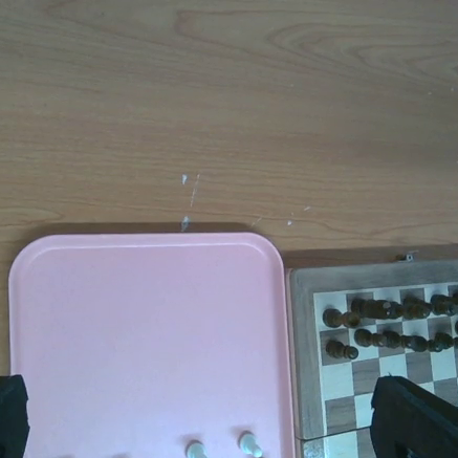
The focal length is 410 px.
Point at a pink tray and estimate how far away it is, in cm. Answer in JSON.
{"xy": [149, 340], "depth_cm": 32.7}
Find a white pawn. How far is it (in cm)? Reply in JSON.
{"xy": [195, 453], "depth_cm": 32.6}
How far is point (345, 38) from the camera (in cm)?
42.0
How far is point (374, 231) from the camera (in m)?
0.41
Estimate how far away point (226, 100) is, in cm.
37.0
